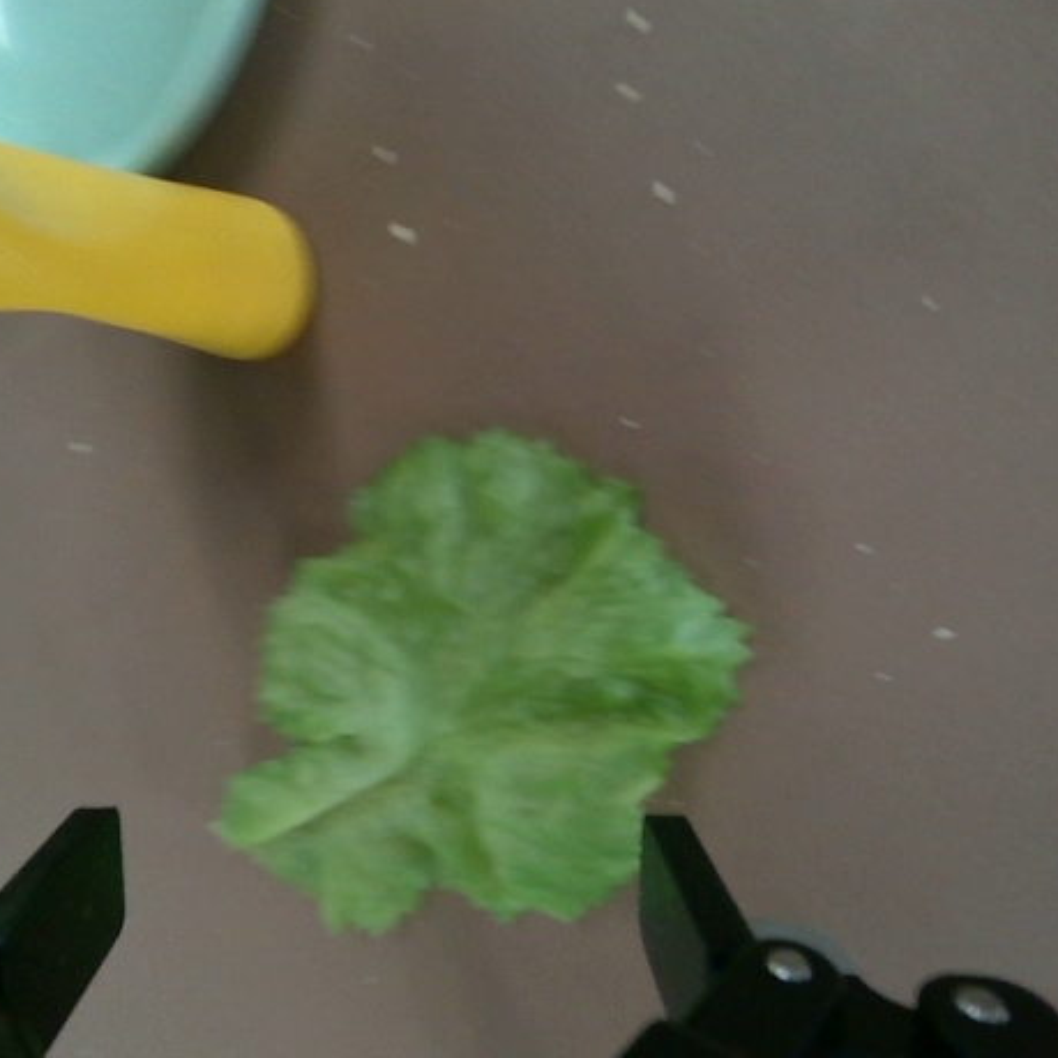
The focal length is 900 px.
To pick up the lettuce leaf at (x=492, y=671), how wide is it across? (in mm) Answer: around 103 mm
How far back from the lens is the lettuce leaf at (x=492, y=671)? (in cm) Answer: around 22.8 cm
